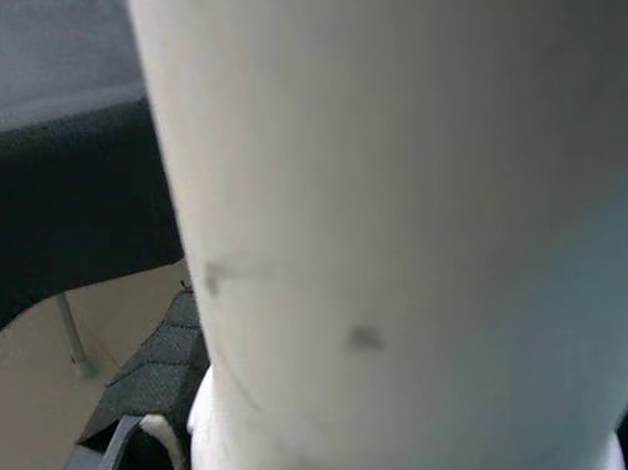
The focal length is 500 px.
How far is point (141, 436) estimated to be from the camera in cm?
6.4

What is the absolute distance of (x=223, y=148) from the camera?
0.05m

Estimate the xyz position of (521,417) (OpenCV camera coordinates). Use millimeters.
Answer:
(23, 20, 54)

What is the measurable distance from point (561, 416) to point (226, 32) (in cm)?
5.4

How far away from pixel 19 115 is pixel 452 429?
197 mm

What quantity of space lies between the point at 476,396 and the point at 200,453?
3.6 centimetres

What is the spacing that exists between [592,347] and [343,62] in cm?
3.9

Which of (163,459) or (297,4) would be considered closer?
(297,4)

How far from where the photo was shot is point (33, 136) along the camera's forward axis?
195 mm

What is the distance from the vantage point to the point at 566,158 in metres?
0.04

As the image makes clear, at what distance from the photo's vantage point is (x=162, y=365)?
0.07 m

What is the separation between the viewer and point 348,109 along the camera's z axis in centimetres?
4.2

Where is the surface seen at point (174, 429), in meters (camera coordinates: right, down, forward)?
(-0.018, 0.025, 0.065)

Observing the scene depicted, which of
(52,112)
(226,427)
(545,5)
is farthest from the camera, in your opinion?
(52,112)

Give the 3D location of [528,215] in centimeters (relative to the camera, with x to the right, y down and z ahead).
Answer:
(1.9, -0.2, 4.3)

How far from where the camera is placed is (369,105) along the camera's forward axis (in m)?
0.04

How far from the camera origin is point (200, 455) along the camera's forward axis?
6.5cm

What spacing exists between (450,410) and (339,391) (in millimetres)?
12

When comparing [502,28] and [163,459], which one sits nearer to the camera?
[502,28]

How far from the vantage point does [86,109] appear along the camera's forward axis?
208mm

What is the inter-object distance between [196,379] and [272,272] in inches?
1.11

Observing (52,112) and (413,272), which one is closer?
(413,272)

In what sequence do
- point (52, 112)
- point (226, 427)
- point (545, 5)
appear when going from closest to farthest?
point (545, 5), point (226, 427), point (52, 112)
